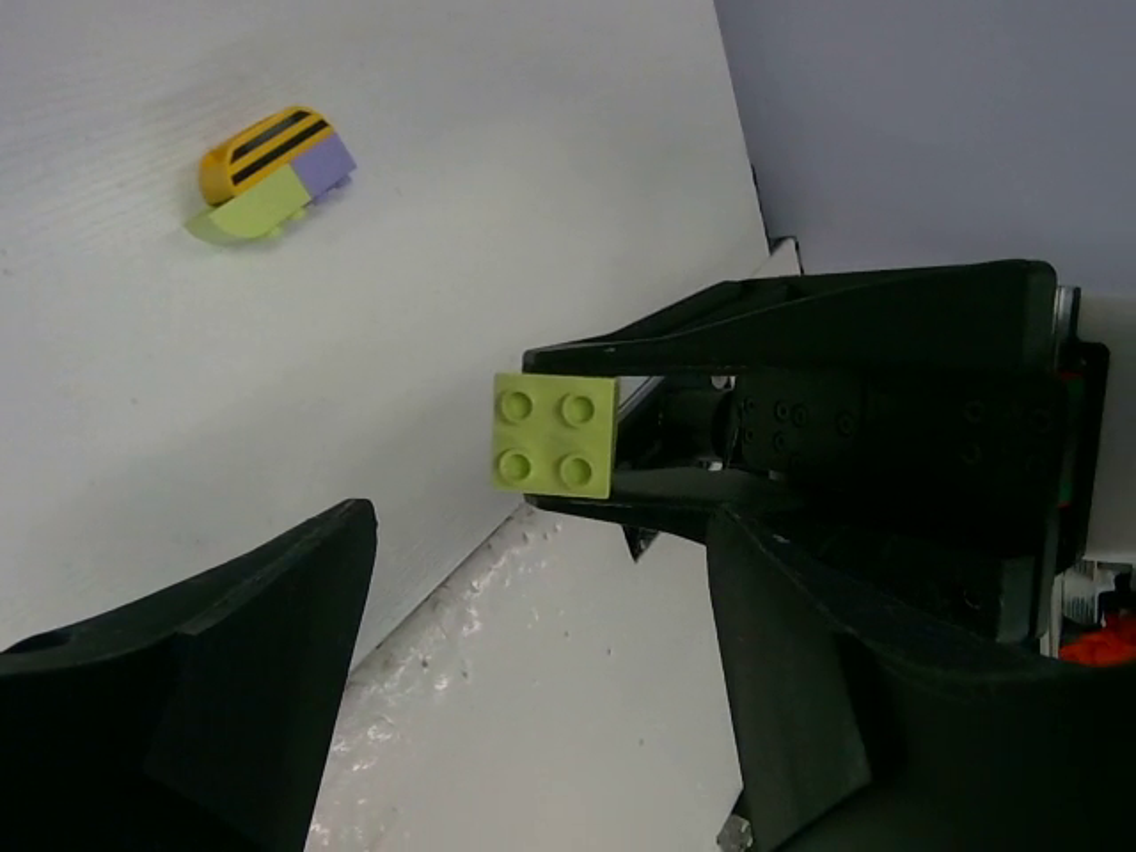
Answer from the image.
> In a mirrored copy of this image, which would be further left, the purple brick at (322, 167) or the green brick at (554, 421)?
the green brick
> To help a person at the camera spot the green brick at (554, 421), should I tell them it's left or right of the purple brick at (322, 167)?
right
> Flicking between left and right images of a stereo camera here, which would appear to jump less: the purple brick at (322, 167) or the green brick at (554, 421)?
the purple brick
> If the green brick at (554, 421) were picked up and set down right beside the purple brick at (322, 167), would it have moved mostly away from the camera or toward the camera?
away from the camera
